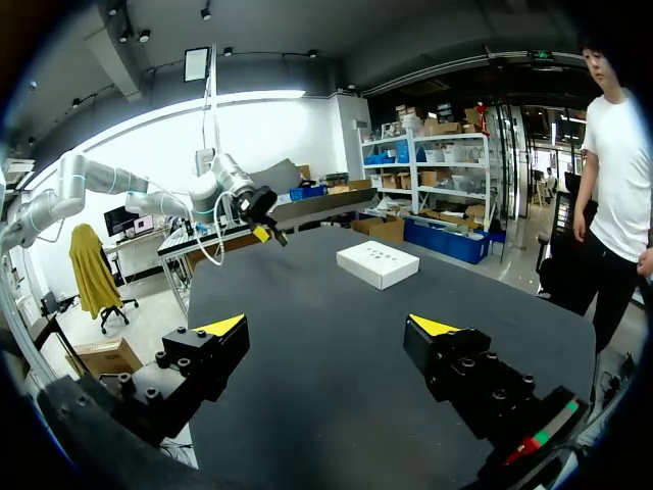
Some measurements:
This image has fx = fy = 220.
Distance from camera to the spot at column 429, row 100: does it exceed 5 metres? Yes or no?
No
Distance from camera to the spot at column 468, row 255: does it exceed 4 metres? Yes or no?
No
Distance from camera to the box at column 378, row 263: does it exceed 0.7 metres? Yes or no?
No
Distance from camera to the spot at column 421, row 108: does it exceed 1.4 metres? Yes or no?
Yes
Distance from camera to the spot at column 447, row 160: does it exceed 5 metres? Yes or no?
No
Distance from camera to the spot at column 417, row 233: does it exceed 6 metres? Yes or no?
No
